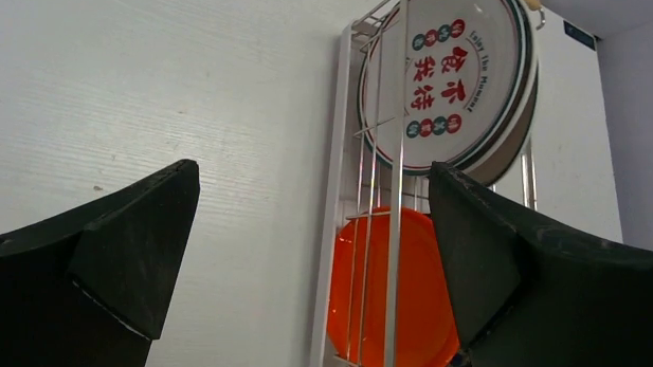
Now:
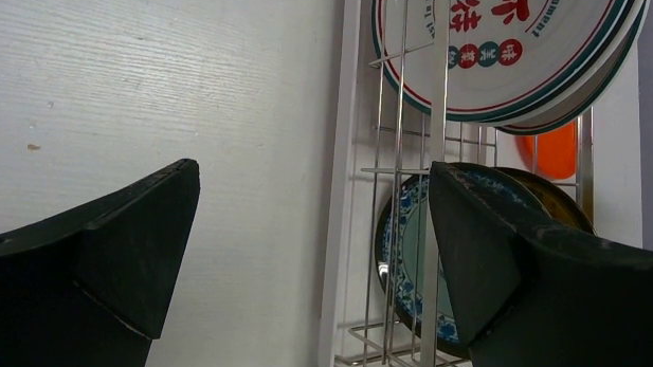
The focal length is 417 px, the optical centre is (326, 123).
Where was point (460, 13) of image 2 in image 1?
[420, 96]
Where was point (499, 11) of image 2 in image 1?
[446, 94]
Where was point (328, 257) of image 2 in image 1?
[320, 297]
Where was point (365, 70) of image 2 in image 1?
[351, 140]
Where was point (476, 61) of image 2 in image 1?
[432, 131]
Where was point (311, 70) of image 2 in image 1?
[309, 140]
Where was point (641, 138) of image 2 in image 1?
[620, 212]
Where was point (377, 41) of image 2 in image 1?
[360, 116]
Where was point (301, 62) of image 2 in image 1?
[301, 134]
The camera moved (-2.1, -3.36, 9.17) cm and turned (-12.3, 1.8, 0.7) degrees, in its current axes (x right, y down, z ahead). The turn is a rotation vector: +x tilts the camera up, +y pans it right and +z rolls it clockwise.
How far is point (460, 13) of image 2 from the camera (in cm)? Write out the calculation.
Same point in image 1: (420, 96)
Lens distortion: small
Without the rotation = (420, 96) rotated by (12.3, -1.8, -0.7) degrees = (409, 3)
Disparity in x = 409 - 460 = -51 px
Pixels from centre = 409 - 326 = 83 px
Depth = (focal length * move right - pixels from centre * move ahead) / disparity = (417 * (-2.1) - 83 * 9.17) / (-51) = (-875.7 - 761.11) / (-51) = -1636.81 / (-51) = 32.1 cm
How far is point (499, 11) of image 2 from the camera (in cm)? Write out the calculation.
Same point in image 1: (446, 94)
Lens distortion: small
Without the rotation = (446, 94) rotated by (12.3, -1.8, -0.7) degrees = (435, 0)
Disparity in x = 435 - 499 = -64 px
Pixels from centre = 435 - 326 = 109 px
Depth = (focal length * move right - pixels from centre * move ahead) / disparity = (417 * (-2.1) - 109 * 9.17) / (-64) = (-875.7 - 999.53) / (-64) = -1875.23 / (-64) = 29.3 cm
